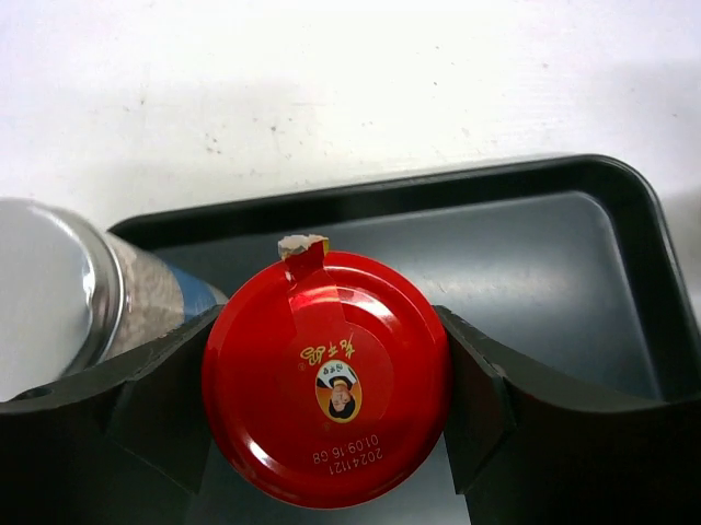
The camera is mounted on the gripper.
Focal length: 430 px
Prompt: What would you say the width of the red-capped jar is? A rough figure will do.
Response: 6 centimeters

Prompt: The dark tray and the red-capped jar: which of them is farther from the lens?
Response: The dark tray

